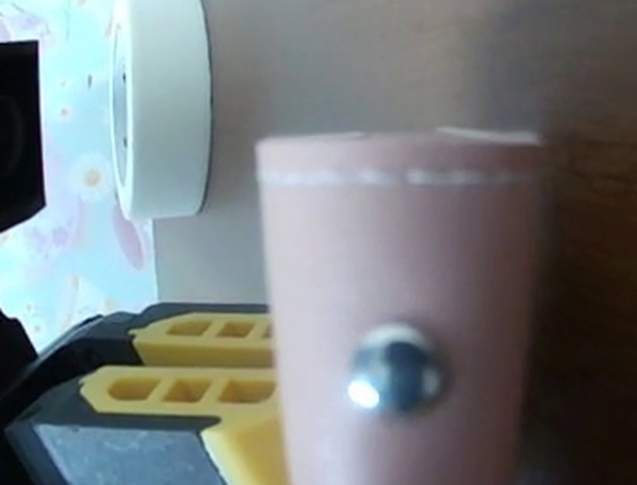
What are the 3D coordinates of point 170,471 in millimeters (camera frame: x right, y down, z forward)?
(-25, 38, 119)

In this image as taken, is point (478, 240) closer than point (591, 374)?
Yes

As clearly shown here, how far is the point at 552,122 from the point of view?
108mm

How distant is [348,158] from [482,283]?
0.012 m

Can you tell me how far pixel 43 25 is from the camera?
0.537 m

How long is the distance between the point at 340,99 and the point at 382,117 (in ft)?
0.079

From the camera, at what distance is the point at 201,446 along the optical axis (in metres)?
0.117

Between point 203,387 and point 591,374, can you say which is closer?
point 591,374

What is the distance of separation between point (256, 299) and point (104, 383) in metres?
0.142

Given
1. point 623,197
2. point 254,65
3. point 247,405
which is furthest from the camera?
point 254,65

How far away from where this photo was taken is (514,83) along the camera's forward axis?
0.381 feet

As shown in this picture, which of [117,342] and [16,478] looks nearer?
[16,478]

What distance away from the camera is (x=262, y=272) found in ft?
0.887

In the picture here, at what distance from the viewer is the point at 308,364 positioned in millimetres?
53

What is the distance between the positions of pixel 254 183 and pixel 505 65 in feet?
0.516

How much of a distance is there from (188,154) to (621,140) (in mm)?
250

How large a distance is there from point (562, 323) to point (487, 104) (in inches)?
1.55

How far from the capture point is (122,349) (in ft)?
0.523

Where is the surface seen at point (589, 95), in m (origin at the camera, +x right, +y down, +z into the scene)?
(0.037, -0.020, 0.099)

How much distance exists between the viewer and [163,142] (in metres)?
0.318

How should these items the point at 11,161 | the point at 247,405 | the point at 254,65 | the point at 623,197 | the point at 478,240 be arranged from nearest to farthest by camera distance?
the point at 478,240 → the point at 623,197 → the point at 247,405 → the point at 11,161 → the point at 254,65

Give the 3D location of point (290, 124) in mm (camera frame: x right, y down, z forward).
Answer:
(-9, -35, 225)

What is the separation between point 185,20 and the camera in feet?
1.054
